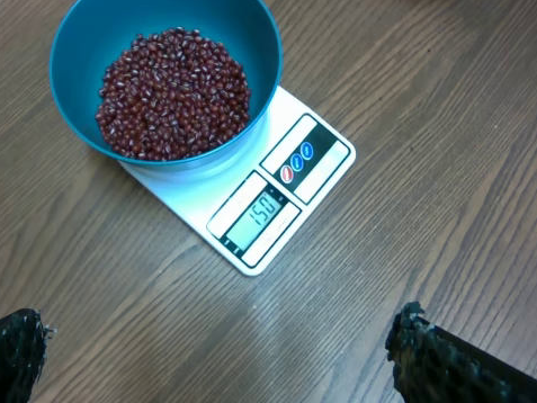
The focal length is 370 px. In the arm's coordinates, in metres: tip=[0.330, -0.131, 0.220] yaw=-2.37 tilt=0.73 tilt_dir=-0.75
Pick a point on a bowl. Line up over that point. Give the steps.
Bowl: pixel (101, 25)
Going straight down, the gripper lands at: (231, 313)
Error right in the picture ≈ -0.105 m
Error up in the picture ≈ 0.225 m
Picture right, in the arm's axes = (cos(yaw), sin(yaw)) = (cos(-2.37), sin(-2.37)) = (-0.717, -0.697)
Picture up, in the arm's axes = (-sin(yaw), cos(yaw)) = (0.697, -0.717)
Move = error right · picture right + error up · picture up = -0.105 · (-0.717, -0.697) + 0.225 · (0.697, -0.717) = (0.232, -0.088) m
New position = tip + move = (0.330, -0.131) + (0.232, -0.088) = (0.562, -0.219) m
Distance to move = √(0.232² + (-0.088)²) = 0.248 m
Lined up already (within 0.02 m)? 0.248 ≥ 0.02, so no
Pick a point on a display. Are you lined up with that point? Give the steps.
Display: pixel (263, 209)
Going straight down, the gripper lands at: (231, 313)
Error right in the picture ≈ 0.028 m
Error up in the picture ≈ 0.086 m
Picture right, in the arm's axes = (cos(yaw), sin(yaw)) = (cos(-2.37), sin(-2.37)) = (-0.717, -0.697)
Picture up, in the arm's axes = (-sin(yaw), cos(yaw)) = (0.697, -0.717)
Move = error right · picture right + error up · picture up = 0.028 · (-0.717, -0.697) + 0.086 · (0.697, -0.717) = (0.040, -0.081) m
New position = tip + move = (0.330, -0.131) + (0.040, -0.081) = (0.370, -0.212) m
Distance to move = √(0.040² + (-0.081)²) = 0.090 m
Lined up (within 0.02 m)? 0.090 ≥ 0.02, so no
